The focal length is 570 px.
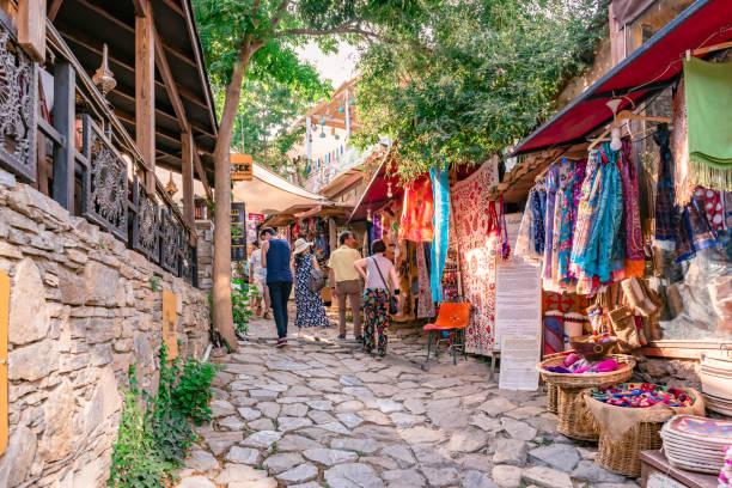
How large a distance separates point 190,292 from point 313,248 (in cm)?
917

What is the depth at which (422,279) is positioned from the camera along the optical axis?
10.6 metres

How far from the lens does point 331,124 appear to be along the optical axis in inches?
869

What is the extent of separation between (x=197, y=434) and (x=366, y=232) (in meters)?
9.43

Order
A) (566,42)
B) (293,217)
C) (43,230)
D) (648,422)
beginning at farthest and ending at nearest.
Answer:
(293,217) > (566,42) > (648,422) > (43,230)

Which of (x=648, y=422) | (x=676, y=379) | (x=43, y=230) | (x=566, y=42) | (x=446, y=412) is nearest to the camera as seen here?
(x=43, y=230)

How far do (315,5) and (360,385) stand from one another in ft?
20.1

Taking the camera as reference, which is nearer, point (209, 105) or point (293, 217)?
point (209, 105)

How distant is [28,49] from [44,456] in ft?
5.78

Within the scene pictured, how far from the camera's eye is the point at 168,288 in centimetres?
548

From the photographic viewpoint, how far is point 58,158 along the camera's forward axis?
295 cm

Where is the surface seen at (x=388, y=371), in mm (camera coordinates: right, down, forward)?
(307, 1766, 7945)

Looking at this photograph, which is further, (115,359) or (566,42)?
(566,42)

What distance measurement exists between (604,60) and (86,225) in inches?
266

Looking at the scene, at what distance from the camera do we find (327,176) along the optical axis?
19469mm

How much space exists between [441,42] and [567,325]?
4551 millimetres

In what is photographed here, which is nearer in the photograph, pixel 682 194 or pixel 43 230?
pixel 43 230

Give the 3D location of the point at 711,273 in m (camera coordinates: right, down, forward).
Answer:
(2.92, 0.25, 4.85)

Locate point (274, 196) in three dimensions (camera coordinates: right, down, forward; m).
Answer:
(-2.09, -1.08, 13.11)

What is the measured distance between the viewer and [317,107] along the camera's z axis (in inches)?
819

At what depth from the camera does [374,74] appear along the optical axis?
905 cm

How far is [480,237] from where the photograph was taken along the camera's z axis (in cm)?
809

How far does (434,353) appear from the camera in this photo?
9.14 m
